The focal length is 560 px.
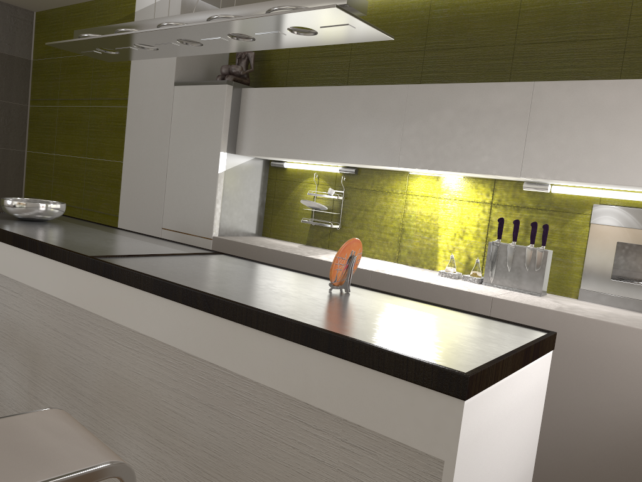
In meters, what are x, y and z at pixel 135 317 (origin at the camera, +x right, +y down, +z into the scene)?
(-0.62, 0.26, 1.85)

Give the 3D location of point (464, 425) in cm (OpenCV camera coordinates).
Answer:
(30, 39, 117)

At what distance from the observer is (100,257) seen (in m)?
2.05

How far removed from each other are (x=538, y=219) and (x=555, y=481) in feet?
4.01

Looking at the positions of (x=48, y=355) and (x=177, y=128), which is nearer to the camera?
(x=48, y=355)

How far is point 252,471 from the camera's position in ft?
5.94

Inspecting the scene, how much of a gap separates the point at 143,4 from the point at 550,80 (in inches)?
114

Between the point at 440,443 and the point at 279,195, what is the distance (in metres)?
2.85

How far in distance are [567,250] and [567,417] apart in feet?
2.73

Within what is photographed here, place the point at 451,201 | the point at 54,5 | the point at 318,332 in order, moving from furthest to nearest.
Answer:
the point at 54,5, the point at 451,201, the point at 318,332

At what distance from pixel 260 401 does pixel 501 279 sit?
1.52 m

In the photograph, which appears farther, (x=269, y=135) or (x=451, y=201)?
(x=269, y=135)

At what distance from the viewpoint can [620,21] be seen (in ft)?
8.48

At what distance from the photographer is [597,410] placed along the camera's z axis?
223 cm

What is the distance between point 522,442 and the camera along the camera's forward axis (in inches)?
61.1

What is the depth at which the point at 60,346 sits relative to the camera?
8.39ft

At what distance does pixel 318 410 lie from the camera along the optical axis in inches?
64.7

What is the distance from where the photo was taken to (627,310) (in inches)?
99.7

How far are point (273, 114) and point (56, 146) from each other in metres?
2.42

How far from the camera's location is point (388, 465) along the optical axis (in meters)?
1.50

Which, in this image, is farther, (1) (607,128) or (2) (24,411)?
(2) (24,411)

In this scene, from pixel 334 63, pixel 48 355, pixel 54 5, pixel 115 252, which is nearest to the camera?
pixel 115 252

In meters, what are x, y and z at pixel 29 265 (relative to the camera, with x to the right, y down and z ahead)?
(-1.21, 0.10, 2.30)
